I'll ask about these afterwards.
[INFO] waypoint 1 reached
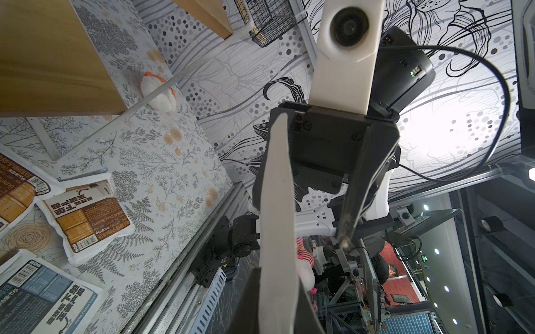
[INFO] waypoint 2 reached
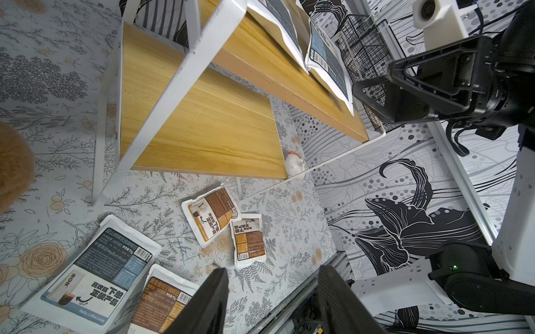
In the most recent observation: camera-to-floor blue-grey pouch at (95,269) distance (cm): 26.9
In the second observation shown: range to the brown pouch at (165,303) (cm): 29.2
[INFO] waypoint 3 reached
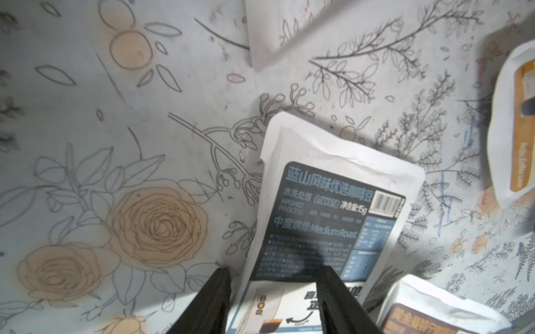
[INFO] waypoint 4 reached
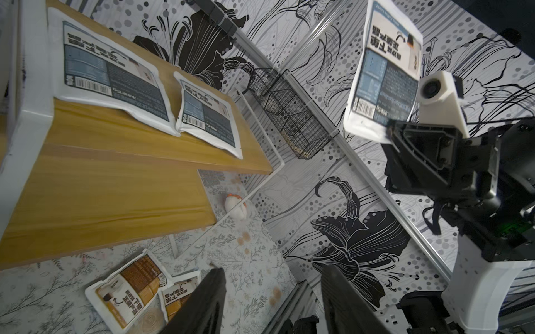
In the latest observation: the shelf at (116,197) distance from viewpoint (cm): 29.4
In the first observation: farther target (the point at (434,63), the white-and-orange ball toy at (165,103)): point at (434,63)
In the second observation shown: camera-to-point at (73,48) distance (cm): 34.8
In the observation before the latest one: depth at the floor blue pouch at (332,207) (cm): 9.0
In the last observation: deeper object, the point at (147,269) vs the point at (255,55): point at (255,55)
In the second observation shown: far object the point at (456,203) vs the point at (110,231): point at (456,203)
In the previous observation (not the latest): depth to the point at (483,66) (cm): 10.6
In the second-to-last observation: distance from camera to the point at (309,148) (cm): 8.1
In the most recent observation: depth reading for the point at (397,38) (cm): 18.3
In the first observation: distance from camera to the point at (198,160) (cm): 61.7
